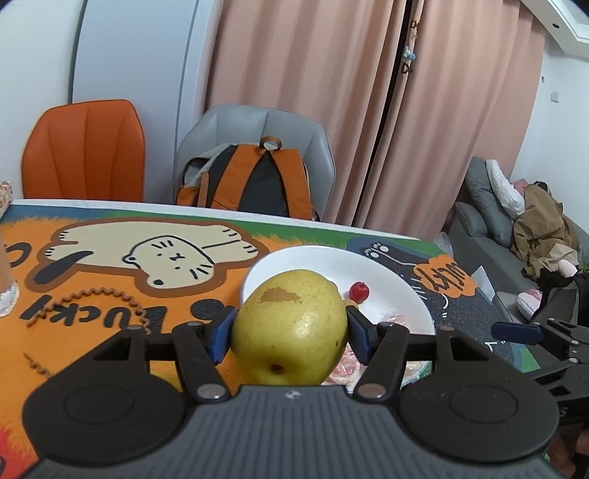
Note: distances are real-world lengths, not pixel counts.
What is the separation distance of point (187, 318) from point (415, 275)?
35.1 centimetres

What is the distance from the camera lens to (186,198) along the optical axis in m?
0.673

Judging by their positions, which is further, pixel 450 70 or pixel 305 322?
pixel 450 70

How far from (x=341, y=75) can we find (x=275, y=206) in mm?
1062

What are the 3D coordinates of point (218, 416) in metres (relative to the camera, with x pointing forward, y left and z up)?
(0.050, 0.016, -0.038)

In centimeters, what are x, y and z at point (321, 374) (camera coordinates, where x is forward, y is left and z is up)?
(11.1, -1.3, -5.6)

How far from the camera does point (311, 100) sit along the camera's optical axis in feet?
4.381

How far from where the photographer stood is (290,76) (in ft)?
4.112

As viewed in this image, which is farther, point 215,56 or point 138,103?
point 215,56

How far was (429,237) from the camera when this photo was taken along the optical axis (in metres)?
1.992

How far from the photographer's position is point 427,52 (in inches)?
46.88

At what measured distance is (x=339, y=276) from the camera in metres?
0.342

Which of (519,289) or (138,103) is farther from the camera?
(519,289)

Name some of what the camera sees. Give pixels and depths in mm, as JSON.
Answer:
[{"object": "big yellow-green pear", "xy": [290, 327], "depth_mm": 109}]

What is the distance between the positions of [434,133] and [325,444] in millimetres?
1890

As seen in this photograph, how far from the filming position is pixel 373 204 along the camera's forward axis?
1708 millimetres

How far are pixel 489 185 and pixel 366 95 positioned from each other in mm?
1261

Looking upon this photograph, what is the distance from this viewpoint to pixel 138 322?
0.775 feet
